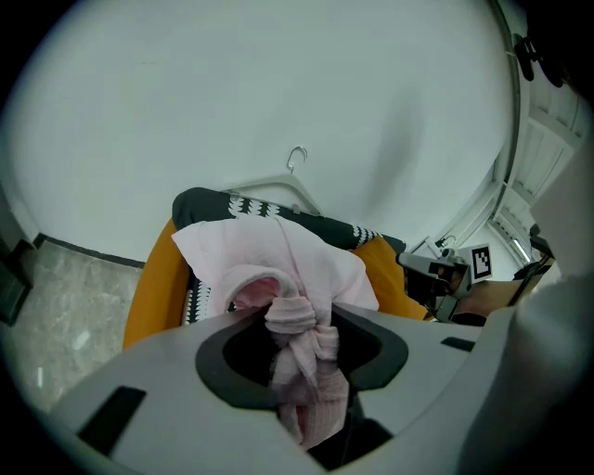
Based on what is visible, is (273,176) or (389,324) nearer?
(389,324)

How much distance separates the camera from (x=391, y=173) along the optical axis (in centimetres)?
54.8

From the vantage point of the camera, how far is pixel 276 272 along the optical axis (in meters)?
0.103

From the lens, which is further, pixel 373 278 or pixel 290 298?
pixel 373 278

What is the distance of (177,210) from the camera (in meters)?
0.367

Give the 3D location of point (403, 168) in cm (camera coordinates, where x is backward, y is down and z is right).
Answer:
(-53.7, -32.7, 50.5)

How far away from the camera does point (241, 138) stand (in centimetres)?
33.8

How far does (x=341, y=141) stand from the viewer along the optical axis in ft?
1.355

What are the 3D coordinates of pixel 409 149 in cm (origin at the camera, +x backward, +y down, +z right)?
(-47.1, -39.3, 50.6)

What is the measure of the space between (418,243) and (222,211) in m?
1.667

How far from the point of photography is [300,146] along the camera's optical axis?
400 mm

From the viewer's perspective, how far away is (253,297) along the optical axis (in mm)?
103

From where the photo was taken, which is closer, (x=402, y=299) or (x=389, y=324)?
(x=389, y=324)

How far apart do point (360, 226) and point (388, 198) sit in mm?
214

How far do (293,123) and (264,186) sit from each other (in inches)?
8.69

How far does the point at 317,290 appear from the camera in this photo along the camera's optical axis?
10.5 cm

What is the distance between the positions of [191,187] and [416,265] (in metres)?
0.616

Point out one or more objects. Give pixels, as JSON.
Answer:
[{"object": "pink cloth", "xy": [289, 264]}]
